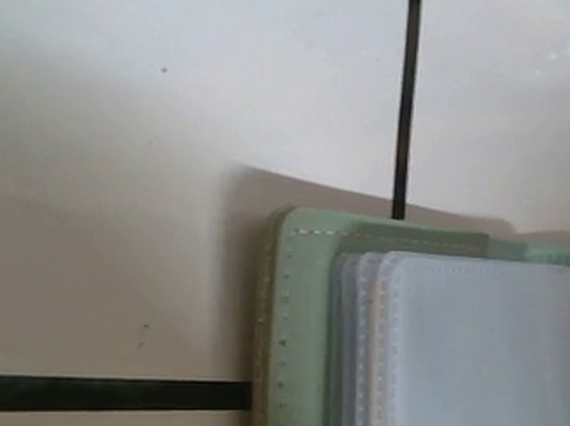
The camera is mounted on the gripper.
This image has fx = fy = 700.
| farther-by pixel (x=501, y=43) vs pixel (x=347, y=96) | 0.03 m. |
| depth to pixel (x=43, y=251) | 0.08 m. |
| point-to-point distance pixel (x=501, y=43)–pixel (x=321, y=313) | 0.08 m. |
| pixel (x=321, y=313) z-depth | 0.10 m. |
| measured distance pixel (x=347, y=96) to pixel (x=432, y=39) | 0.03 m. |
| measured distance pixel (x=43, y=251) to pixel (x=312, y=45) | 0.05 m. |
